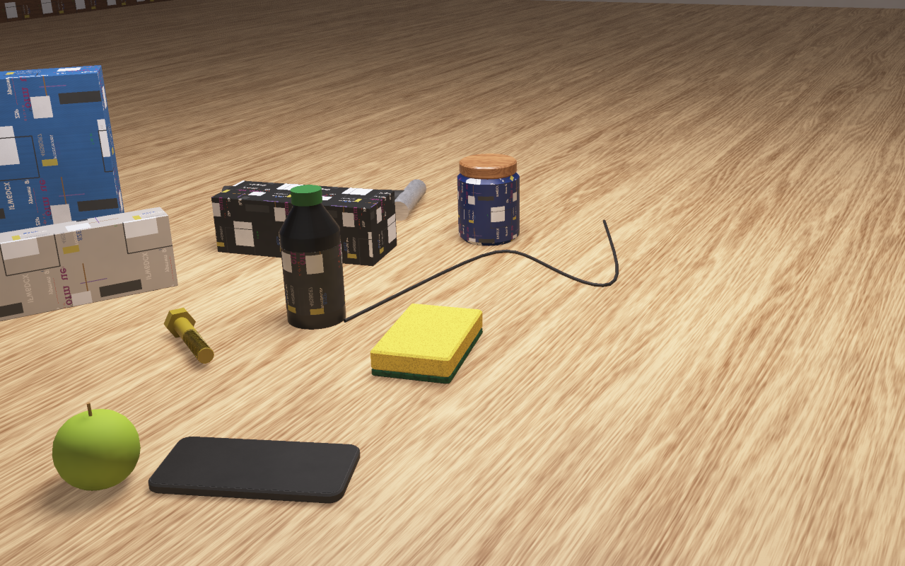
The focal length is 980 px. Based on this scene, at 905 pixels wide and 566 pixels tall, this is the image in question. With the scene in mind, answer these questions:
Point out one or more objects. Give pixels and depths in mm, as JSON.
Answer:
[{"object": "box", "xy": [269, 204], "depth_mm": 1141}, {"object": "phone", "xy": [257, 469], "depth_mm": 712}]

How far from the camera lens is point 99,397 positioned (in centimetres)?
84.1

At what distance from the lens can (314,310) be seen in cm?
95.7

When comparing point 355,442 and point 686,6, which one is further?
point 686,6

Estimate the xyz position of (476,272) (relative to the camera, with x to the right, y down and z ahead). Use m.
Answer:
(0.027, -0.012, 1.101)

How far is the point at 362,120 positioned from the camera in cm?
189.0

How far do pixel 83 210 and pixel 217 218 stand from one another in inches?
7.20

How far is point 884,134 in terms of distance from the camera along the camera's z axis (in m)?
1.66

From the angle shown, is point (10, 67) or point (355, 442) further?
point (10, 67)

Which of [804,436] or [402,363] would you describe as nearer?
[804,436]

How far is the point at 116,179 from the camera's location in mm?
1236

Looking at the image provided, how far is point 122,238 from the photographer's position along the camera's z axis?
1.04 m

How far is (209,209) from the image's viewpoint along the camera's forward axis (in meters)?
1.36

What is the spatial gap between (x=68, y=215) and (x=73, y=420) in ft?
1.93

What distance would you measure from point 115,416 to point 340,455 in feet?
0.54

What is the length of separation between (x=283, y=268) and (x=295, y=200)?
7.0 cm

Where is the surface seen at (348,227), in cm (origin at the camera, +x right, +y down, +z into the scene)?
(-12.0, -6.4, 111.9)

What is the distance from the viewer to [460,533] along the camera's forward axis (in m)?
0.65
